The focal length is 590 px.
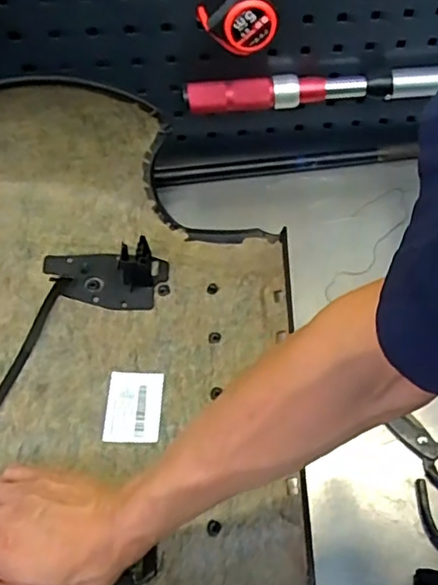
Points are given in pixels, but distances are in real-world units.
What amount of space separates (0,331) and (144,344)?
135 millimetres

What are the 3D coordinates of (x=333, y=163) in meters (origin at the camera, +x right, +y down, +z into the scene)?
(0.153, -0.167, 0.762)

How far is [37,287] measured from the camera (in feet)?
2.053

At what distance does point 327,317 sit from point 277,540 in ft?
0.883

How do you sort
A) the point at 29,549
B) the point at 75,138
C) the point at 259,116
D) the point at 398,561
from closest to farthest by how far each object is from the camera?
the point at 29,549
the point at 398,561
the point at 75,138
the point at 259,116

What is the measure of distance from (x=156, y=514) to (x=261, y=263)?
34.4cm

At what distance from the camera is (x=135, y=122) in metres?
0.610

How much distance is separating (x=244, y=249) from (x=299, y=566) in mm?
352

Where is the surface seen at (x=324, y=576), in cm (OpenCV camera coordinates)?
(9.4, 24.8, 50.1)

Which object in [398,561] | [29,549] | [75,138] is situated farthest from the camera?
[75,138]

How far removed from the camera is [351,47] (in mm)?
660

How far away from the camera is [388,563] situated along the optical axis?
19.81 inches

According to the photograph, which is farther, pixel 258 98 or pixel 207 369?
pixel 258 98

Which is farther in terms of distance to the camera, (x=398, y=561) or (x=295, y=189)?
(x=295, y=189)

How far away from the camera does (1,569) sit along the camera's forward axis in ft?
1.381

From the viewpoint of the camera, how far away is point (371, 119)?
0.753 m

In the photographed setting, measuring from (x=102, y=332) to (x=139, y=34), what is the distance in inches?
11.91

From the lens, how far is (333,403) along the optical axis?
11.91 inches

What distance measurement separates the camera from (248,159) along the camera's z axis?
761 mm

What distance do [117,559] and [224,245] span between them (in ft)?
1.236

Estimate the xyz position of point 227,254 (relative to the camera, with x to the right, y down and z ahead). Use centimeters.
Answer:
(1.4, -4.3, 68.9)

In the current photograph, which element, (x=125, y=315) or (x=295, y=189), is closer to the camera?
(x=125, y=315)

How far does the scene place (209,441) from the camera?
36.1cm
